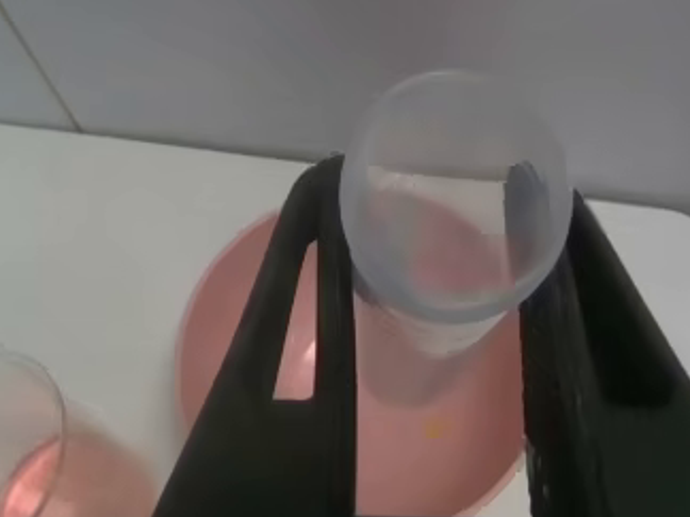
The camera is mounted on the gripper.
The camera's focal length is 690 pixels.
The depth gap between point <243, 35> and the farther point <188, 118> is 7.2 cm.
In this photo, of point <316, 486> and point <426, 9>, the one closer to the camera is point <316, 486>.
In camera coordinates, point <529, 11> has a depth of 28.2 cm.
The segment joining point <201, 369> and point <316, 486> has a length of 22.2 cm.
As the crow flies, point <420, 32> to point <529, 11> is 4.9 cm.
